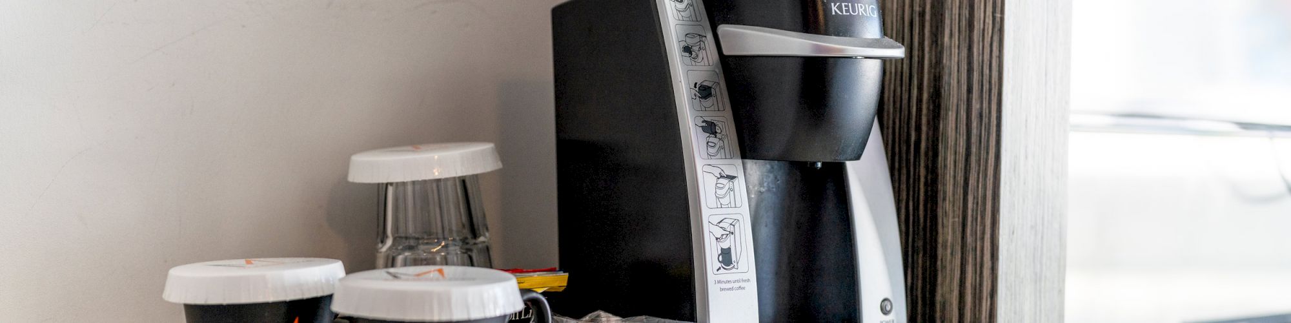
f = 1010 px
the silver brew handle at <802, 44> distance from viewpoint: 58.4 centimetres
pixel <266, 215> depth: 73.4 centimetres
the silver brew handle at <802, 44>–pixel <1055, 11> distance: 23.7 centimetres
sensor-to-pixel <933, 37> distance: 72.2 centimetres
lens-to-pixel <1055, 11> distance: 70.9 centimetres
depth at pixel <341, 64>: 76.5 centimetres
